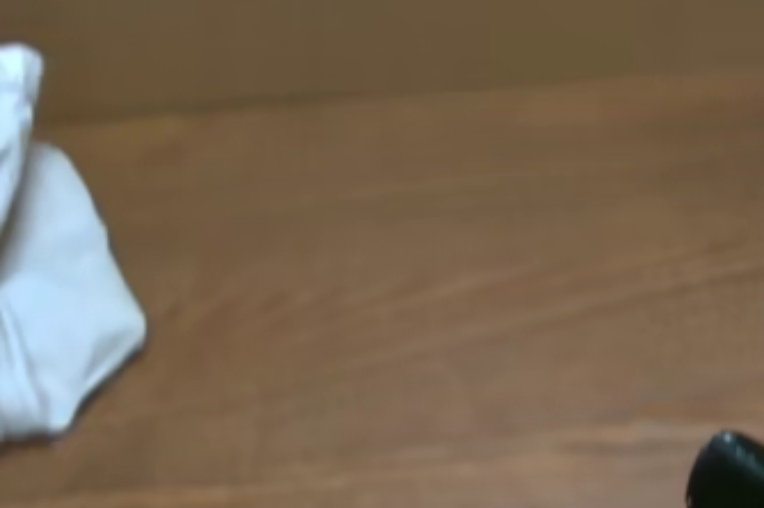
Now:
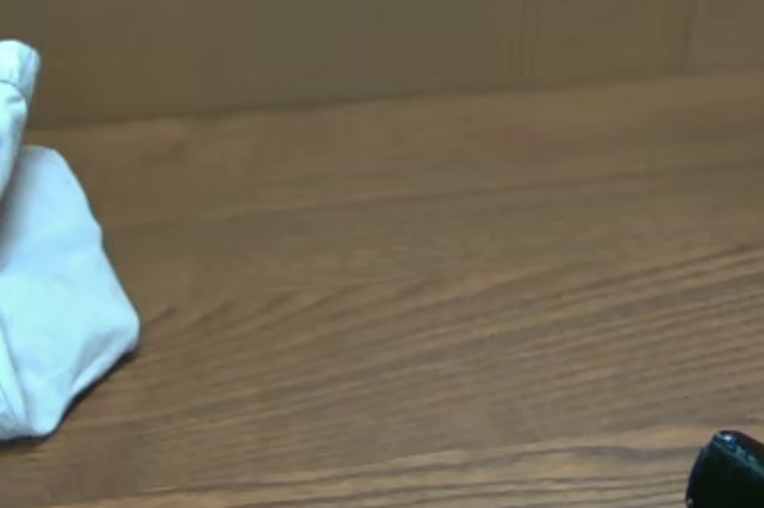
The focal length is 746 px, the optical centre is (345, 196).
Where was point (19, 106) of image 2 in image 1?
[25, 113]
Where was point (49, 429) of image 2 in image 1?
[63, 426]
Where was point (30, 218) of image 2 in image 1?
[39, 220]
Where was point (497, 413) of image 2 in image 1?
[484, 409]
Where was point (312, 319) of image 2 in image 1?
[309, 318]
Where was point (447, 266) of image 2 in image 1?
[438, 266]
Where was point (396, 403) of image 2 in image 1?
[390, 400]
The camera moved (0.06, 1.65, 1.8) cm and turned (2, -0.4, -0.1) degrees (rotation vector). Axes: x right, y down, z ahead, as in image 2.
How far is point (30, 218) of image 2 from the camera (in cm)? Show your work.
Match in image 1: (39, 220)
Lens distortion: small
Without the rotation = (39, 220) rotated by (-2, 0.4, 0.1) degrees = (44, 245)
Parallax in y = 245 - 218 = 27 px
Pixels from centre = 245 - 196 = 49 px
Depth = (focal length * move down - pixels from centre * move ahead) / parallax = (746 * 1.65 - 49 * 1.8) / 27 = (1230.9 - 88.2) / 27 = 1142.7 / 27 = 42.3 cm
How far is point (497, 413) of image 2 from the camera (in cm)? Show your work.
Match in image 1: (484, 409)
Lens distortion: small
Without the rotation = (484, 409) rotated by (-2, 0.4, 0.1) degrees = (491, 438)
Parallax in y = 438 - 413 = 25 px
Pixels from centre = 438 - 196 = 242 px
Depth = (focal length * move down - pixels from centre * move ahead) / parallax = (746 * 1.65 - 242 * 1.8) / 25 = (1230.9 - 435.6) / 25 = 795.3 / 25 = 31.8 cm
